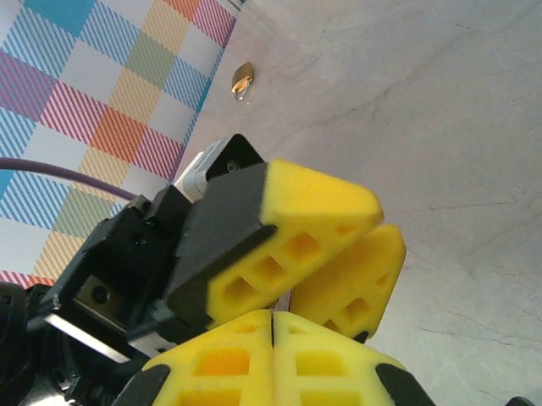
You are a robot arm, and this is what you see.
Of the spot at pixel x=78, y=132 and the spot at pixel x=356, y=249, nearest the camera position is the spot at pixel x=356, y=249.
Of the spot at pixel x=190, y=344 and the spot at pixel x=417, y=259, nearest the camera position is the spot at pixel x=190, y=344.
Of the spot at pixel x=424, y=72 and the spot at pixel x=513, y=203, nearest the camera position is the spot at pixel x=513, y=203.
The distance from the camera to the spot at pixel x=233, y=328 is 79 mm.
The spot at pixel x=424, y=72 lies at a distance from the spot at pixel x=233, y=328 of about 351 mm.
